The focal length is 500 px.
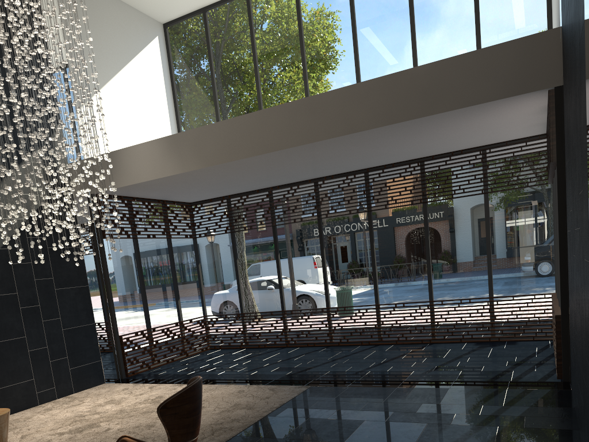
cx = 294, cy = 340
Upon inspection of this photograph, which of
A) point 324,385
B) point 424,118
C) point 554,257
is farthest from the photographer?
point 554,257

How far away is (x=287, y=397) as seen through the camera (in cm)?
552

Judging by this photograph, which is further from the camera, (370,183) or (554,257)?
(370,183)

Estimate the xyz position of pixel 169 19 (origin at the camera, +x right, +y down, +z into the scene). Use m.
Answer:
(-2.21, -5.65, 8.75)

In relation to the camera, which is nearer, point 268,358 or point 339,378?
point 339,378

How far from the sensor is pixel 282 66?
26.5 ft

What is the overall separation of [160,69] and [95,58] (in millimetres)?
1534

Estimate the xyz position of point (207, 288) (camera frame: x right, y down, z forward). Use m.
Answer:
(-1.67, -1.00, 9.52)

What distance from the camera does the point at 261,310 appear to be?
9089 mm

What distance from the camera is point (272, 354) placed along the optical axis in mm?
8363

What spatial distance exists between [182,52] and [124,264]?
13.4ft

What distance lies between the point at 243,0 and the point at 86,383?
665 cm

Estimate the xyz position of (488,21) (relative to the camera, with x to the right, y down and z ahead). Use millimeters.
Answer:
(2614, -4309, 6699)

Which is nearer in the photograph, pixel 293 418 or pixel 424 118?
pixel 293 418

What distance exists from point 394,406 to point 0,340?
477 cm

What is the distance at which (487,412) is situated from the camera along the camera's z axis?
4.32 meters

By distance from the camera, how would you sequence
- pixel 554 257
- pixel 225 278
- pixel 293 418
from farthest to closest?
pixel 225 278 → pixel 554 257 → pixel 293 418

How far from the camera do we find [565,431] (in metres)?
3.73

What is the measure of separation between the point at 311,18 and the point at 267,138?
3.23 meters

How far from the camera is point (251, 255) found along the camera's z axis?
29.4 ft

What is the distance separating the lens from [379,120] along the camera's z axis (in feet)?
17.4

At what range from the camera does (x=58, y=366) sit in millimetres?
6761

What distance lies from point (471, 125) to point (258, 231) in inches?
163
